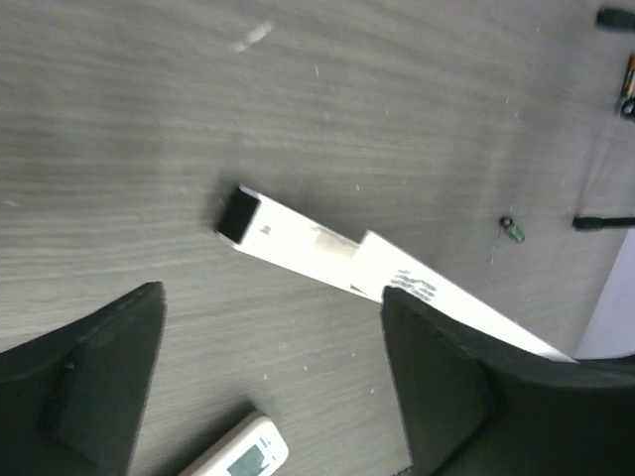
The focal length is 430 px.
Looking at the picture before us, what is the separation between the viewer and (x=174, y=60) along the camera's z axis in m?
0.180

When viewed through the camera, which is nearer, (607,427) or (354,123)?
(607,427)

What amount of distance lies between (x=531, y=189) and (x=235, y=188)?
0.326 meters

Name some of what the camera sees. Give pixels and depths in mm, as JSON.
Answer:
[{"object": "remote", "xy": [248, 452], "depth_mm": 261}]

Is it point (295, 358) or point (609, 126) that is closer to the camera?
point (295, 358)

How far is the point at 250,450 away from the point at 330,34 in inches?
9.74

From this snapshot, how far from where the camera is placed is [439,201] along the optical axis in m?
0.340

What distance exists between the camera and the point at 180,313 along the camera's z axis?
8.80 inches

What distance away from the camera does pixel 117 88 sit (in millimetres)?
169

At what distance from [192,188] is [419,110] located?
16.5cm

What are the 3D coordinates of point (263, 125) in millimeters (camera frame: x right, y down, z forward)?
(-28, -58, 219)

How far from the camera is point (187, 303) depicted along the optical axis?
224 mm

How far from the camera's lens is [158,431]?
24.0cm

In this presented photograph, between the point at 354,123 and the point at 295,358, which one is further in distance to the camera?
the point at 295,358

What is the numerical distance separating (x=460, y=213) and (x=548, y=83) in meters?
0.139

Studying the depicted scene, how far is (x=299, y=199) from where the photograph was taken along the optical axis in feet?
0.823

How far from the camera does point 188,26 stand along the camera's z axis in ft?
0.588

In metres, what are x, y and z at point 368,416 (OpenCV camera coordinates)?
(0.044, 0.157, 0.382)
